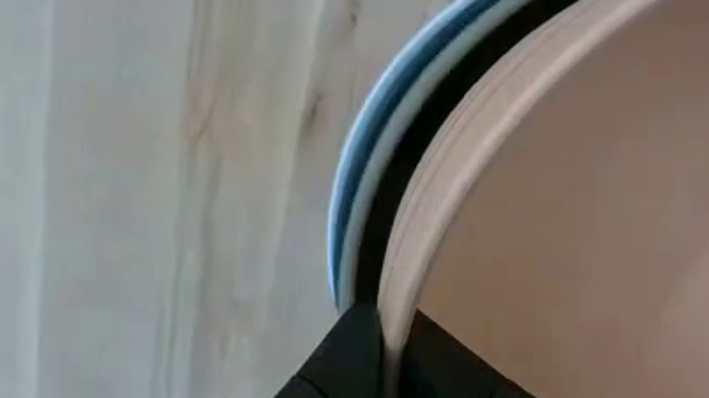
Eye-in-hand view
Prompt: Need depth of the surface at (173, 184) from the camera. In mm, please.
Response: ~221 mm

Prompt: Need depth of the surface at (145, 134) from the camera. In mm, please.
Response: ~214 mm

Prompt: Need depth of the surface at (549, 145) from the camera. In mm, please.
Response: ~125 mm

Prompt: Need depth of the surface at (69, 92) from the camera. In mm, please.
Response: ~206 mm

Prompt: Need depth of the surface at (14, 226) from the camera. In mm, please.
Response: ~216 mm

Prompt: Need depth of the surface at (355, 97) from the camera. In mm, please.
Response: ~222 mm

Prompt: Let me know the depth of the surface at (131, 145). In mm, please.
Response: ~214 mm

